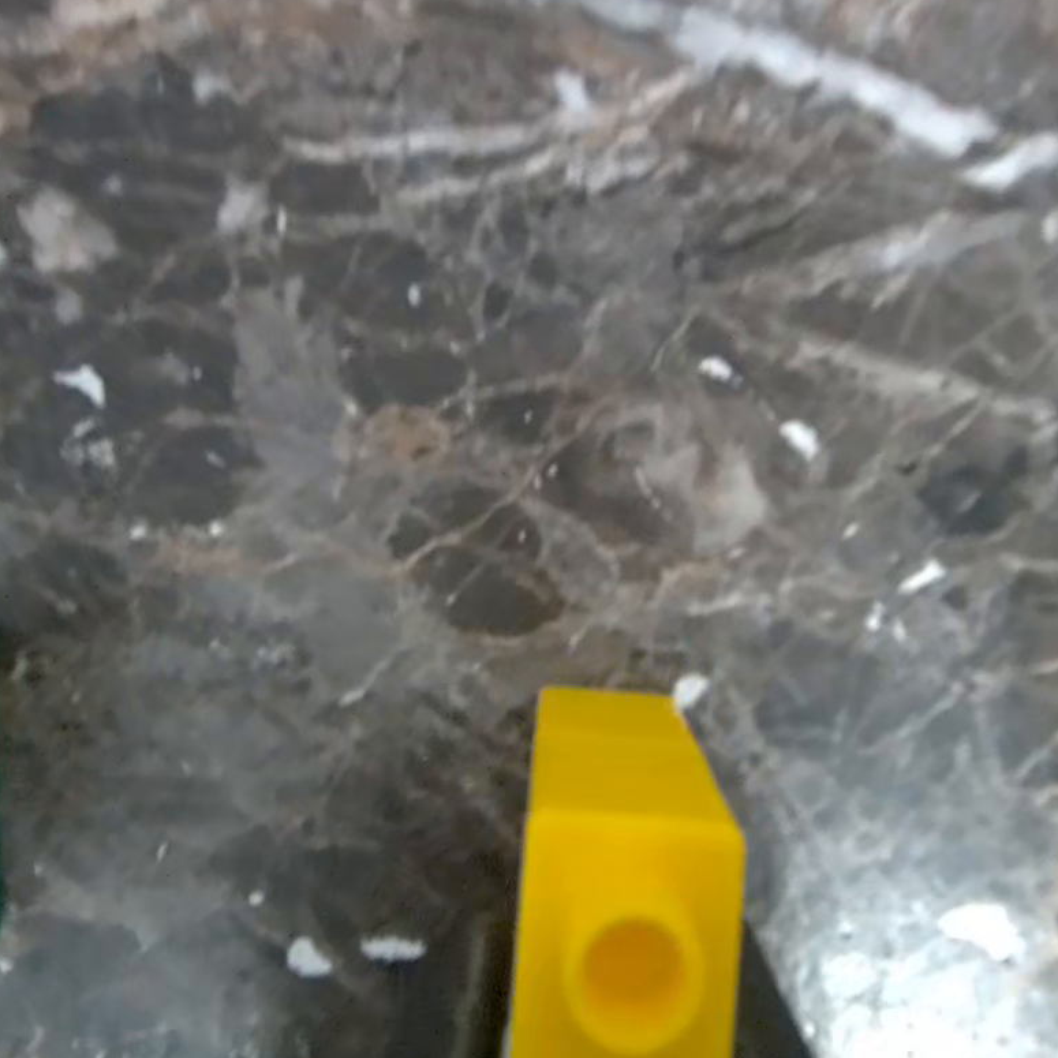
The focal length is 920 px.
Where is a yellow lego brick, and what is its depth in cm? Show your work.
Location: (635, 863)
Endpoints: (514, 977), (736, 993)
Span in pixels = sqrt((736 - 514)**2 + (993 - 977)**2) = 223 px
Real span ~ 1.6 cm
Distance from the camera = focal length * real span / span in pixels = 920 * 1.6 / 223 = 6.6 cm
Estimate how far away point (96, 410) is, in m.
0.103
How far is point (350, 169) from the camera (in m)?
0.105
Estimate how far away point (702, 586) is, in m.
0.104
